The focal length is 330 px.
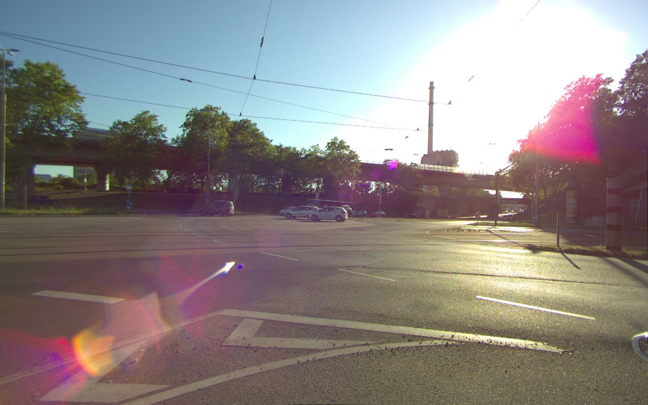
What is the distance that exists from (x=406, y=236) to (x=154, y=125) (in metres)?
62.0

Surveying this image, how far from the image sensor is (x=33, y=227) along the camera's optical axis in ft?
47.7

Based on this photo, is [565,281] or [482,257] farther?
[482,257]

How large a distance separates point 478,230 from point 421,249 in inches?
388

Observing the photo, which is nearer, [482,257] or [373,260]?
[373,260]

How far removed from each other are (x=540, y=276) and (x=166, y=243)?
33.6 ft

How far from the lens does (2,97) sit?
29.8 meters

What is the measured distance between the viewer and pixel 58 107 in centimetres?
3925

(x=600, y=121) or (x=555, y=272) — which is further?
(x=600, y=121)

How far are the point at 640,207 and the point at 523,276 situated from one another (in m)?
47.8

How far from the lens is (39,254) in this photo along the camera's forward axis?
8.07 m

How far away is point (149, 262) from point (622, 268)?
11145 mm

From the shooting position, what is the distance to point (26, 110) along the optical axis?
35.6 m

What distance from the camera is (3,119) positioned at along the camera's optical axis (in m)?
35.9

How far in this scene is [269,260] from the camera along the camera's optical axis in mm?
8174

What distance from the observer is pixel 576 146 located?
157ft

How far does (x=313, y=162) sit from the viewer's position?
79982 mm

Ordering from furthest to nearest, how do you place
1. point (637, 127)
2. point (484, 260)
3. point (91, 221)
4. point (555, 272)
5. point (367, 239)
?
point (637, 127)
point (91, 221)
point (367, 239)
point (484, 260)
point (555, 272)

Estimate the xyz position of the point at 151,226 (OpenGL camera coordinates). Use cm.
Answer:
(-871, -105, -1651)

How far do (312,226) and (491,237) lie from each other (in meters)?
9.41

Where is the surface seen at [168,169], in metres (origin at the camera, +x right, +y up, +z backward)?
(-27.93, 6.00, -58.85)

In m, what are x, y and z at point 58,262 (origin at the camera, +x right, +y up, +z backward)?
(-5.70, -1.18, -7.08)

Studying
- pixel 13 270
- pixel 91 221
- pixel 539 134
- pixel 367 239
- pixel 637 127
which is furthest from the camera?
pixel 539 134
